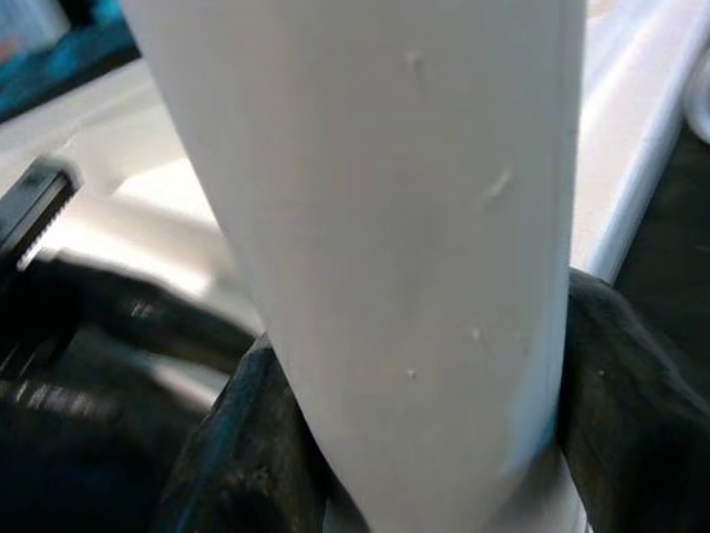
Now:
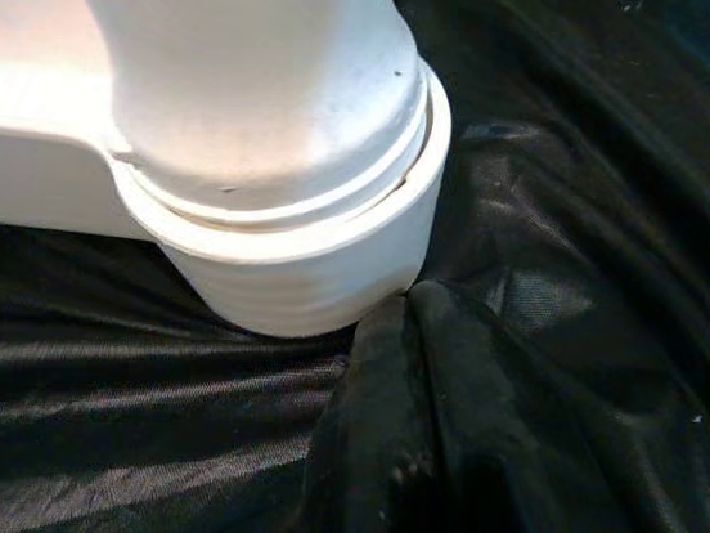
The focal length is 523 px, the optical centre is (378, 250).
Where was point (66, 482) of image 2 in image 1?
out of view
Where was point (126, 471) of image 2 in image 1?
out of view
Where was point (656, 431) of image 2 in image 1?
out of view
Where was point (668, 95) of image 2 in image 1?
out of view
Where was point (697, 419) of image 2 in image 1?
out of view
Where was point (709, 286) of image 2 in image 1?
out of view
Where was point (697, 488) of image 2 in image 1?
out of view
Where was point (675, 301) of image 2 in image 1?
out of view
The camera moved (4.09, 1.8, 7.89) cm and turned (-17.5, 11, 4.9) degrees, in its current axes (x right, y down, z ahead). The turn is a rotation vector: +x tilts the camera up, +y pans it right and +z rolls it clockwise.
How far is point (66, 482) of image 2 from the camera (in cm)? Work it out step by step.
Match in image 1: out of view, so can't triangulate
Estimated depth ~ 9.3 cm
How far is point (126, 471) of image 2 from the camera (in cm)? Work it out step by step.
Match in image 1: out of view, so can't triangulate
Estimated depth ~ 9.4 cm
